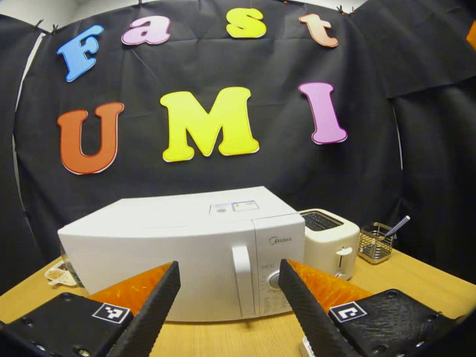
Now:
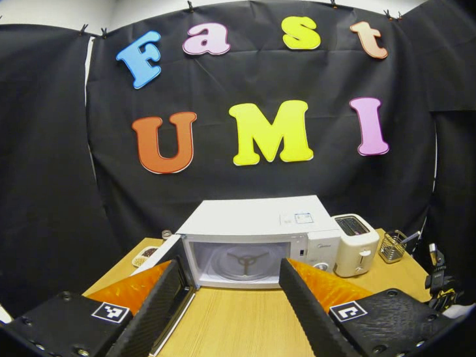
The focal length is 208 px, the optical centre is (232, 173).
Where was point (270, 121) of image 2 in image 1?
[207, 109]
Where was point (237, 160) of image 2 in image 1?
[167, 155]
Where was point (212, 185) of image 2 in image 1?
[142, 186]
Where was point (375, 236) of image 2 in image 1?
[351, 228]
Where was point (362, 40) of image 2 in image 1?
[311, 30]
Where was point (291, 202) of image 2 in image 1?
[231, 193]
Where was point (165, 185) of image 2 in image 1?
[89, 188]
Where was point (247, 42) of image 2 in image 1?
[188, 31]
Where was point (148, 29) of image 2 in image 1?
[94, 24]
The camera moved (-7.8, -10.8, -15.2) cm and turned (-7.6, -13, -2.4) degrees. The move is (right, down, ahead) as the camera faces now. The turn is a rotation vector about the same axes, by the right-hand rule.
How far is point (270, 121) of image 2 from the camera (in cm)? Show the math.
Match in image 1: (207, 109)
Lens distortion: too large to triangulate
Estimated depth ≈ 82.5 cm
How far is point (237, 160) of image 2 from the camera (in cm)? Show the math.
Match in image 1: (167, 155)
Lens distortion: small
Corrected for the turn = (167, 155) rotated by (7.6, 13, 2.4) degrees = (217, 126)
Disparity in y = 126 - 160 = -34 px
Pixels from centre = 126 - 173 = -47 px
Depth = (focal length · move down - pixels from centre · move ahead) / disparity = (208 · (-10.8) - (-47) · (-15.2)) / (-34) = (-2246.4 - 714.4) / (-34) = -2960.8 / (-34) = 87.1 cm
